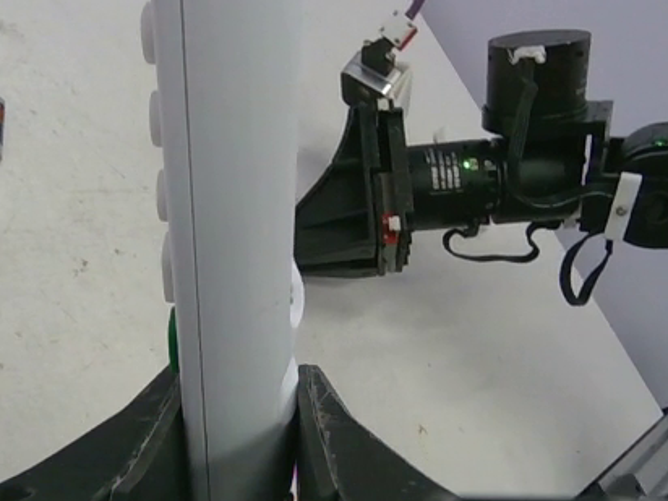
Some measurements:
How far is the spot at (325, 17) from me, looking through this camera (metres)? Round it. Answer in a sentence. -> The distance between the lens and the spot at (325, 17) is 0.71 m.
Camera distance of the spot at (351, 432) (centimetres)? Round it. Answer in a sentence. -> The spot at (351, 432) is at a depth of 10 cm.
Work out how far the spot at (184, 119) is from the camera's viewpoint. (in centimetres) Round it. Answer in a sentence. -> The distance from the camera to the spot at (184, 119) is 8 cm.
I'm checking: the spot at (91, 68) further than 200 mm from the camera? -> Yes
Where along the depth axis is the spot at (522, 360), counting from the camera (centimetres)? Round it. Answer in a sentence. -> Measured from the camera, the spot at (522, 360) is 61 cm away.
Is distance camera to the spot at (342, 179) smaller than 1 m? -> Yes
